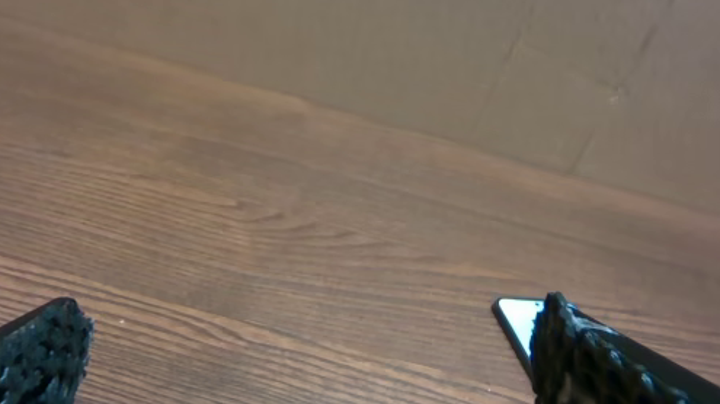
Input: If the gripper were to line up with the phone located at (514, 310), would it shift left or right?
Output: Right.
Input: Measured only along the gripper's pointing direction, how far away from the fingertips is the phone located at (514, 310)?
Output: 0.203 meters.
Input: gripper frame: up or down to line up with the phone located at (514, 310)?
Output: Down.
